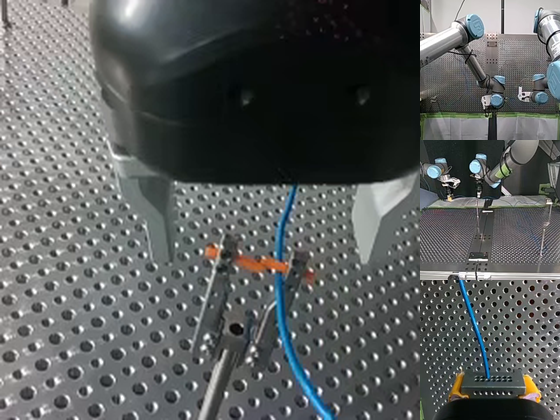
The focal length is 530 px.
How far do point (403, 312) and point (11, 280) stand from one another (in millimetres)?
293

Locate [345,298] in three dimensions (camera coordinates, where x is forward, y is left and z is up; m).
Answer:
(0.411, -0.106, -0.069)

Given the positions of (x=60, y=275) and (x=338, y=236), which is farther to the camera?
(x=338, y=236)

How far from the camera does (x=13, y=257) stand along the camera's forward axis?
38.5 centimetres

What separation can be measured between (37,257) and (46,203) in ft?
0.204

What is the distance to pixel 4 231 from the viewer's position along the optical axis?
0.403 meters

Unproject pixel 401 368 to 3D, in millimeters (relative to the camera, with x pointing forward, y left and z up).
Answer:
(367, -134, -111)

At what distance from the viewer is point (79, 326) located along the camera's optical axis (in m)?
0.349

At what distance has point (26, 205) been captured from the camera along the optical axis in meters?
0.431

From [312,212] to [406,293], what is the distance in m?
0.113

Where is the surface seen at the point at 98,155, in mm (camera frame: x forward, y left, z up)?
(501, 103, 51)

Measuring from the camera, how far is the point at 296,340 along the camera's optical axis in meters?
0.370

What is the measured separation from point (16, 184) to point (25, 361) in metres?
0.175

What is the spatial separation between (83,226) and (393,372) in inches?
10.02

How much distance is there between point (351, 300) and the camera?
1.352ft

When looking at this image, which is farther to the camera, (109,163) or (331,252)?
(109,163)

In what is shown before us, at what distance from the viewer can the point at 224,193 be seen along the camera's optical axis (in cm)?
48.9

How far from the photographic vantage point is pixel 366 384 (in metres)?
0.351

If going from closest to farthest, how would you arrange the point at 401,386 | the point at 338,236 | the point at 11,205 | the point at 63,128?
the point at 401,386
the point at 11,205
the point at 338,236
the point at 63,128

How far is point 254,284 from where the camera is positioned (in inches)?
15.95

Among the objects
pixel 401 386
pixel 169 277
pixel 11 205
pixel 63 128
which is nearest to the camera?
pixel 401 386

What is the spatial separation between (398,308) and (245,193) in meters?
0.170

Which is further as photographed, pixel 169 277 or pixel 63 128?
pixel 63 128
